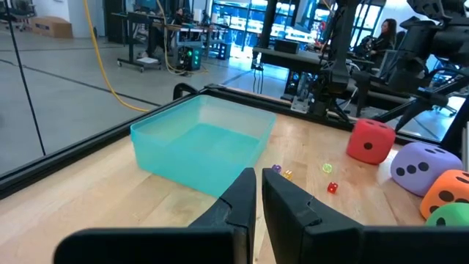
Sliding the green die at (450, 215) over to the purple die at (422, 160) would move it in the image in this vertical direction: up.
To line up with the purple die at (422, 160), the gripper should sidestep right.
The correct sideways move for the gripper to line up with the green die at (450, 215) is to the right.
